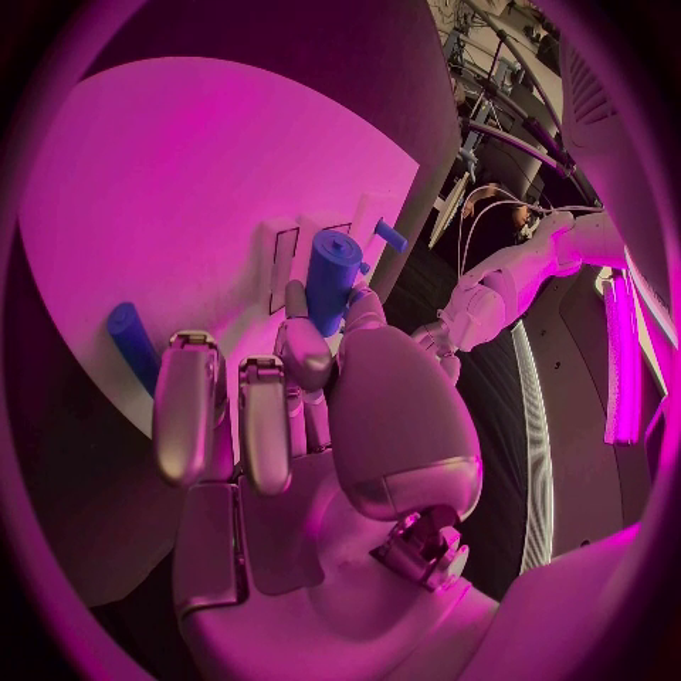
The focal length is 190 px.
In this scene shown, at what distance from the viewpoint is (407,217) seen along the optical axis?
35.1 cm

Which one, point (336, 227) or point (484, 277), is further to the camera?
point (484, 277)

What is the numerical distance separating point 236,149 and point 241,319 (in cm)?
8.9

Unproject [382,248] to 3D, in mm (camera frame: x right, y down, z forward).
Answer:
(79, -123, 309)

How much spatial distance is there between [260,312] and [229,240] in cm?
5.9

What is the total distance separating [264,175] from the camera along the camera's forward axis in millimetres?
82

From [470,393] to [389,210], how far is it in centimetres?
122.9

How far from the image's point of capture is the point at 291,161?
0.089 m

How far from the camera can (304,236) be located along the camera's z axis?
0.117 m

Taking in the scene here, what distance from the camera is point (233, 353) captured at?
138 millimetres

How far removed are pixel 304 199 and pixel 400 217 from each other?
26.4 centimetres

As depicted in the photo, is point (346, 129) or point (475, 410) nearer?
point (346, 129)

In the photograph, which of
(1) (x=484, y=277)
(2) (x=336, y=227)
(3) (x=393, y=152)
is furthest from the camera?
(1) (x=484, y=277)

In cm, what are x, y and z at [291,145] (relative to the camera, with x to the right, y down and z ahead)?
(-2.4, -8.4, 8.3)

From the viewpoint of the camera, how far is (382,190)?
192mm

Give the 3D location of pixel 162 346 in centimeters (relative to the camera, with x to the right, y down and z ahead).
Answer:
(-9.5, 0.3, 8.0)

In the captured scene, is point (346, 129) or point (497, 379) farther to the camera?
point (497, 379)

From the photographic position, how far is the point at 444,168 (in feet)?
1.261

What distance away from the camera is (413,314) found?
1244mm

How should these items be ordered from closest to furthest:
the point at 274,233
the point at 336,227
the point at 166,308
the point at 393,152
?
1. the point at 166,308
2. the point at 274,233
3. the point at 336,227
4. the point at 393,152

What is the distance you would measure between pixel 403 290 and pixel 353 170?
4.281ft

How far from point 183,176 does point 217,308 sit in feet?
0.213

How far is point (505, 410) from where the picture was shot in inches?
43.85
